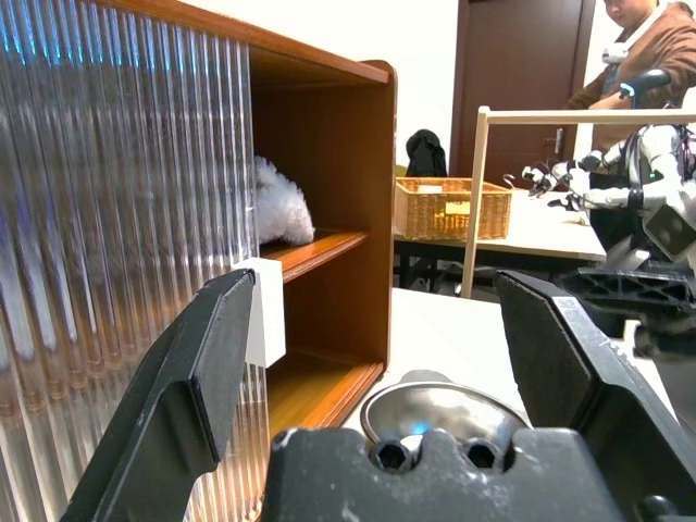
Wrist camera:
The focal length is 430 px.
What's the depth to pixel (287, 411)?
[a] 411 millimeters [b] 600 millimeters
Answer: a
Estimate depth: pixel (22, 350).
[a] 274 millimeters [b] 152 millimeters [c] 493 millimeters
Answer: b
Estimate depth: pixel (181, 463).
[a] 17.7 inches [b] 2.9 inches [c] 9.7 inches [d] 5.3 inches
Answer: b
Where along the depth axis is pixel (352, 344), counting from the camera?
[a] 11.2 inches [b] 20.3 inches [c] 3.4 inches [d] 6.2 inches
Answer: b
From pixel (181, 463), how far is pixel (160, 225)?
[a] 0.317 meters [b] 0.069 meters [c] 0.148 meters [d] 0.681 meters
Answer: c
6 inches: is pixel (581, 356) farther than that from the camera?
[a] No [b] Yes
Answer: a
